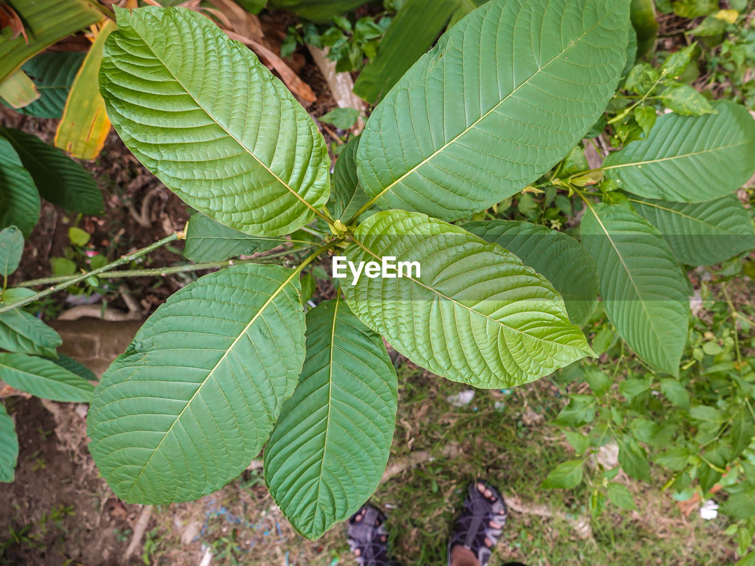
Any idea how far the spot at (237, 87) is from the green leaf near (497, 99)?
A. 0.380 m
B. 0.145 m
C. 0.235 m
B

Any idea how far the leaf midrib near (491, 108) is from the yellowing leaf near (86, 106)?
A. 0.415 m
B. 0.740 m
A

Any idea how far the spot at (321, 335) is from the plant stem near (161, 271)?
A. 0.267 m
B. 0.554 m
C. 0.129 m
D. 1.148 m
C

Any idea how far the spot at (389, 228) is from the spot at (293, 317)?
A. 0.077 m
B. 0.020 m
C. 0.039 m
A

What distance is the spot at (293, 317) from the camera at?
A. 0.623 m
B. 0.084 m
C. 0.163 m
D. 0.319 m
D

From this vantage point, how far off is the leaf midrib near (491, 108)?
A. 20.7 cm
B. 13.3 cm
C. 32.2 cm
C

